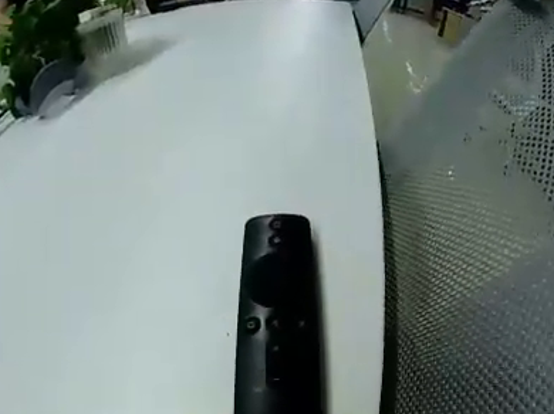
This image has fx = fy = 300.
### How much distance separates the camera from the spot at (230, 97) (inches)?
12.3 inches.

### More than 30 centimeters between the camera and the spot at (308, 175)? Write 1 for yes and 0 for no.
0

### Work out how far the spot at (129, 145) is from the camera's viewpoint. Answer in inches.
10.4 inches.

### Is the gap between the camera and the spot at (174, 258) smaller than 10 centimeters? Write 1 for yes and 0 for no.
0

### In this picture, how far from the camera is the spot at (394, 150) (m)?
0.229 meters.

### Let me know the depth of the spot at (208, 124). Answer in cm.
27.4 centimeters.

